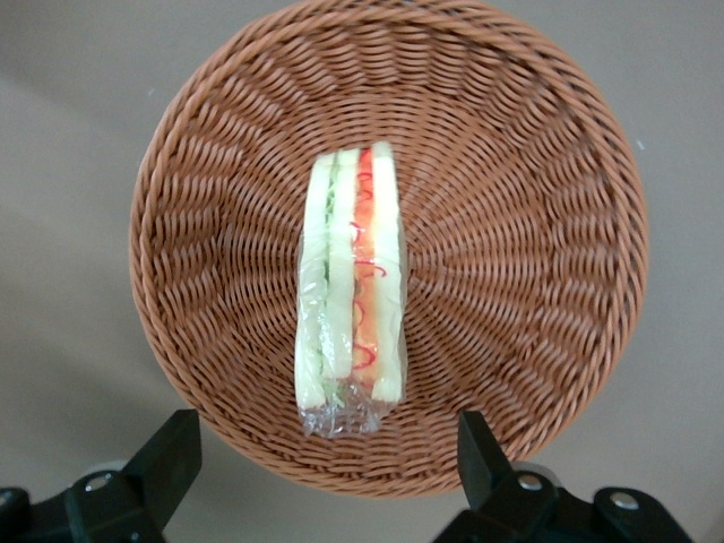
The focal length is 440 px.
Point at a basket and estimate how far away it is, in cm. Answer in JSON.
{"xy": [532, 225], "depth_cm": 28.0}
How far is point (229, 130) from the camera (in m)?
0.256
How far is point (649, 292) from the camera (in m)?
0.299
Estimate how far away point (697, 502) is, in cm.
33.1
